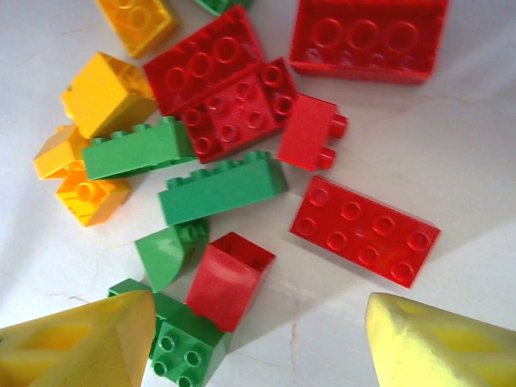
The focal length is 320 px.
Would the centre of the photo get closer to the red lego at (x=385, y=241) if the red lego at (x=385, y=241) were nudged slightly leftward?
yes
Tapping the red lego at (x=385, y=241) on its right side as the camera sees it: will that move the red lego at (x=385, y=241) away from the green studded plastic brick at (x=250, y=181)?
no
